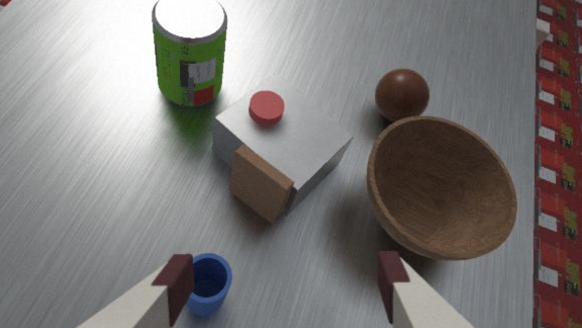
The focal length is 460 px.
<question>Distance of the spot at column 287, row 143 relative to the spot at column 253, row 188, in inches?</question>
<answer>Approx. 2 inches</answer>
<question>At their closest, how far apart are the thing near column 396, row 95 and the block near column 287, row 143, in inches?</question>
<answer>Approx. 3 inches</answer>
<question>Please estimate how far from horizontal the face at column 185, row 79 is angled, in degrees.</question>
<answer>Approx. 90°</answer>
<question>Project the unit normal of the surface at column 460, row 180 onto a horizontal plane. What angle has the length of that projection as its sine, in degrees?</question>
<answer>Approx. 58°</answer>
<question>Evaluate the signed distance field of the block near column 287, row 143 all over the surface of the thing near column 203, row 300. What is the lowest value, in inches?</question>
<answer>Approx. 4 inches</answer>
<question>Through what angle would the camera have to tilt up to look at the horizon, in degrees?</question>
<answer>Approx. 59°</answer>
